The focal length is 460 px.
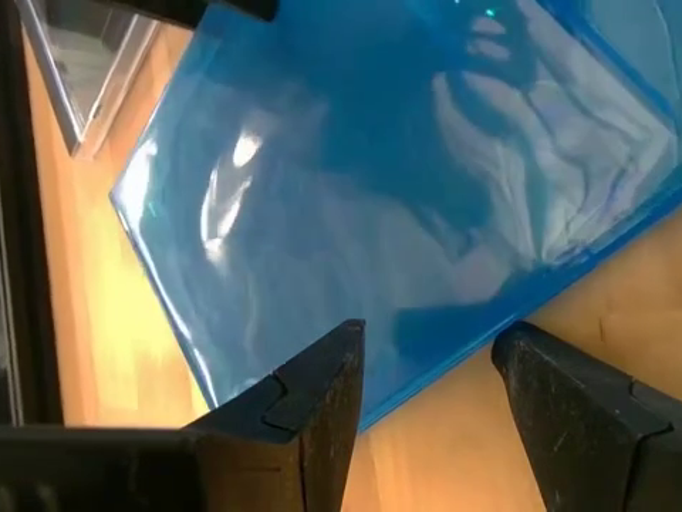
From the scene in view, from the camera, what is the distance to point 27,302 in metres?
0.297

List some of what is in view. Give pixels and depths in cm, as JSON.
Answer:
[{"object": "blue case", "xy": [462, 185], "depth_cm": 10.2}]

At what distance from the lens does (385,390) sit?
117 mm

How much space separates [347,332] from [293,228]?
49 mm

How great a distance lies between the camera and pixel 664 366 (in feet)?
0.262

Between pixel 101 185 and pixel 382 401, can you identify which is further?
pixel 101 185

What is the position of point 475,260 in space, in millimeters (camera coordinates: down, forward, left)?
(1, 100, -30)

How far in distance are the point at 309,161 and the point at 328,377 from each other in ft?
0.242

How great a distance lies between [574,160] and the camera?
0.086 metres

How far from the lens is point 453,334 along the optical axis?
0.104 metres

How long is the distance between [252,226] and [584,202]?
3.85 inches

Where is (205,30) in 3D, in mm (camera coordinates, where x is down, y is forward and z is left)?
(-78, 163, 46)

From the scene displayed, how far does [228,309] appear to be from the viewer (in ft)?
0.519

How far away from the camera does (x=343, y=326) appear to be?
101mm

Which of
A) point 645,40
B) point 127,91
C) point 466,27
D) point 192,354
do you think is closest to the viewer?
point 645,40

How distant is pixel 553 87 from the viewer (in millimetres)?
88

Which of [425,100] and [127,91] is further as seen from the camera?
[127,91]

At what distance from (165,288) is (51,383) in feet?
0.524
